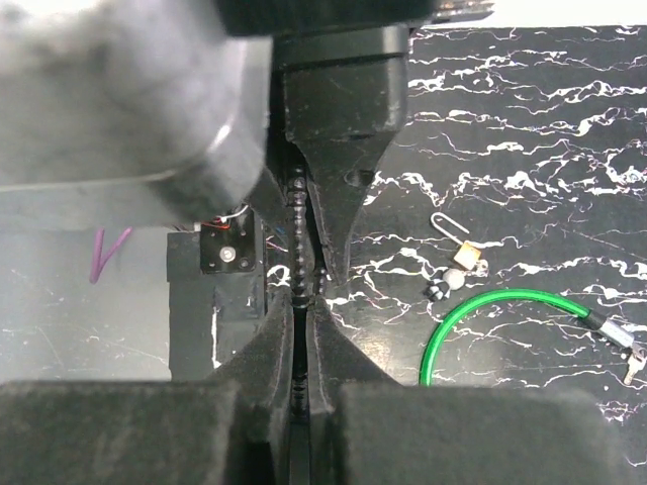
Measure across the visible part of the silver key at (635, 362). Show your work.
Physical size ≈ 5.2 cm
Edge pixels: (626, 385), (642, 348)
Size in pixels = √((642 - 626)² + (385 - 348)²) = 40 px
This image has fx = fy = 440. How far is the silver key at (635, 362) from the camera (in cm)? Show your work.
Depth = focal length · physical size / size in pixels = 440 · 5.2 / 40 = 57.2 cm
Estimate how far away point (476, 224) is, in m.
0.59
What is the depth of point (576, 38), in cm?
67.6
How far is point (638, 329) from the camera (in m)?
0.56
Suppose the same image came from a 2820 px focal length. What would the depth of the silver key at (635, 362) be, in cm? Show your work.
Depth = focal length · physical size / size in pixels = 2820 · 5.2 / 40 = 366.6 cm
